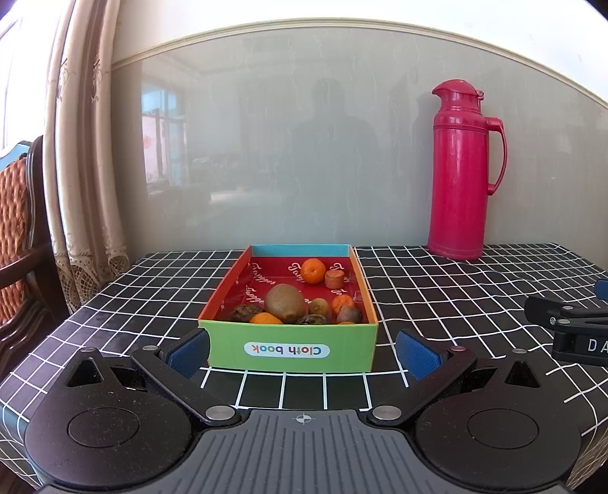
1. Would a person facing the camera see the tall pink thermos jug to the left of the brown fruit at column 284, row 302?
yes
2. If the arm picks up the tangerine at column 313, row 269 and sets it down on the tall pink thermos jug, is its sideways motion in the image leftward?
no
3. Using the usual image convention with the origin at the top-left corner, which has a greater row index: the tall pink thermos jug or the brown fruit at column 284, row 302?
the brown fruit
